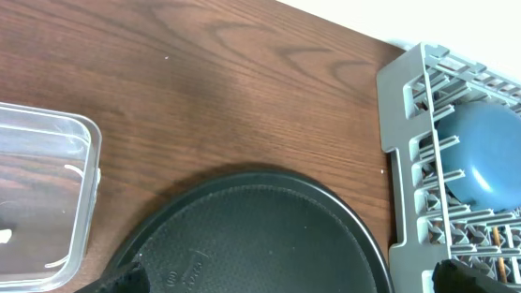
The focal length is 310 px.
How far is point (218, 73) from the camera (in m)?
0.417
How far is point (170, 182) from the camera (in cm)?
34.9
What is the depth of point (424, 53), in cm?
46.7
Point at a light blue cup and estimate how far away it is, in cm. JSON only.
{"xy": [498, 155], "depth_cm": 46.7}
